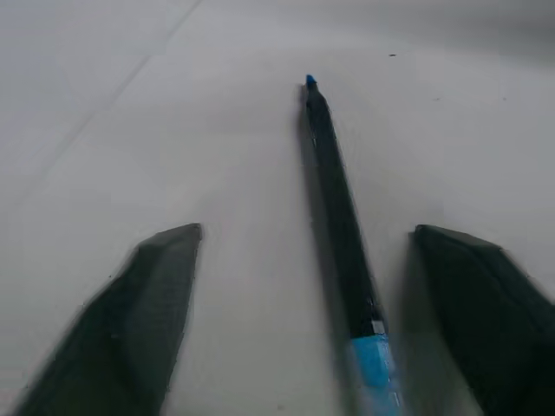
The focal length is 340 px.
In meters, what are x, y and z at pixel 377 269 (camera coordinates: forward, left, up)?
(0.096, -0.028, -0.017)

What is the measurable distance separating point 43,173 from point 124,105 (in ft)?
0.150

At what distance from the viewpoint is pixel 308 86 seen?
0.132 metres

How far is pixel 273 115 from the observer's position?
0.440 feet

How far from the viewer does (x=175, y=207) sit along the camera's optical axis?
4.67 inches

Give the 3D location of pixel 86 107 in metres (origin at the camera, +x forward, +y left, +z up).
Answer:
(0.163, 0.092, 0.049)

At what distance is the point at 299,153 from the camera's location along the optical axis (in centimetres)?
12.2

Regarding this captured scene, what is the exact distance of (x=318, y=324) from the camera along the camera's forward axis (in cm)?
9.1

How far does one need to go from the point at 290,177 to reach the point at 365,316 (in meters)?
0.054

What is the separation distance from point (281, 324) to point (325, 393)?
0.020 meters

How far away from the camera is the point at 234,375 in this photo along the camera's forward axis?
0.087m

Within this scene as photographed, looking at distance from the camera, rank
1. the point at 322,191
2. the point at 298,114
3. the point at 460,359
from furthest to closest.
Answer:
the point at 298,114, the point at 322,191, the point at 460,359

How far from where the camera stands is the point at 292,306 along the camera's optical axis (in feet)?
0.311

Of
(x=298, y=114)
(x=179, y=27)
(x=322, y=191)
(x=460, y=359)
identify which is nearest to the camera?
(x=460, y=359)

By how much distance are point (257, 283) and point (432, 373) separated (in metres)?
0.050

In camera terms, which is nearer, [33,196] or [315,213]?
[315,213]

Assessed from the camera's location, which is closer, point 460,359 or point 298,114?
point 460,359

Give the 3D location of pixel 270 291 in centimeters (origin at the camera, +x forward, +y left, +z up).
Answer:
(9.8, 0.2, -2.3)

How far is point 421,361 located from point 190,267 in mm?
62

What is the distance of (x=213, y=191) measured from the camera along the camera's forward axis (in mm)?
120

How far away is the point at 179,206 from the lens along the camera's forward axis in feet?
0.389

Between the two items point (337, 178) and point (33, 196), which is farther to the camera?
point (33, 196)

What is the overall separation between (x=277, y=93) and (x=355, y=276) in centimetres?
8.6
